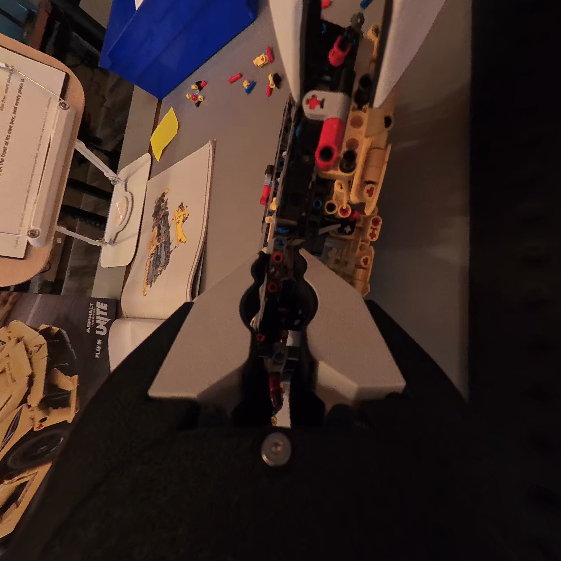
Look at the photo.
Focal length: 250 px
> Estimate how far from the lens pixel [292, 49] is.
8 cm
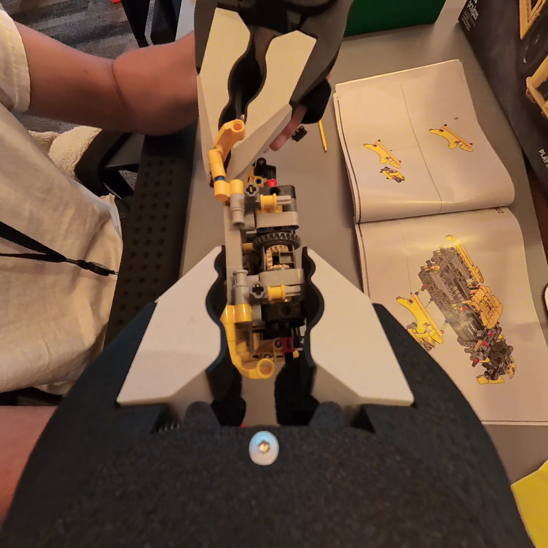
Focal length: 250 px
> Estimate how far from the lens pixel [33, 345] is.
31 cm
